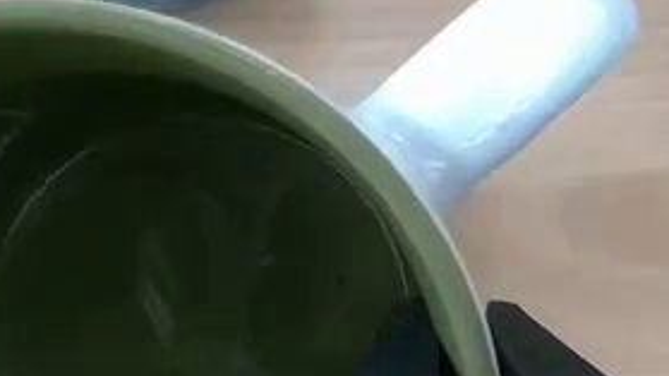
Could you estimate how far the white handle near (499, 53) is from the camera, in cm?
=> 11.1 centimeters
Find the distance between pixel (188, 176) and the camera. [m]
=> 0.137 meters
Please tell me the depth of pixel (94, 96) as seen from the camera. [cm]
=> 12.1 centimeters
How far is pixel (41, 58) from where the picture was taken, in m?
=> 0.099 meters
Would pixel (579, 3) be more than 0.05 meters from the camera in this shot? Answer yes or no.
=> yes
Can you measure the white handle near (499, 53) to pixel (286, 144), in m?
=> 0.041 meters
